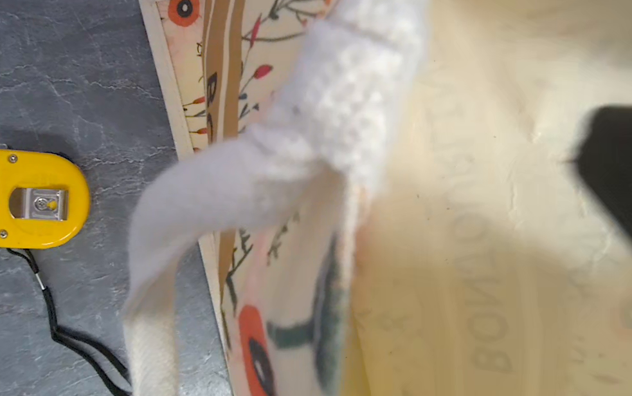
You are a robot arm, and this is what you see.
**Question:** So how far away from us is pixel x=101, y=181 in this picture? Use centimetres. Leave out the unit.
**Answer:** 29.9

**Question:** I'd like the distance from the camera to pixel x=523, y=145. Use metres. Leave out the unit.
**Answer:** 0.244

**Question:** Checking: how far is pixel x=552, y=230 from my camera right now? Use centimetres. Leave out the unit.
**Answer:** 24.3

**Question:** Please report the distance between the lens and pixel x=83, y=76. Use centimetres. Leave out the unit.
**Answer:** 29.5

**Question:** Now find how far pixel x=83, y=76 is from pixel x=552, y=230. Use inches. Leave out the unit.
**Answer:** 12.2

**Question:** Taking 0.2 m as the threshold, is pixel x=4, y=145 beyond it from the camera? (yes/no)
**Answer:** Yes

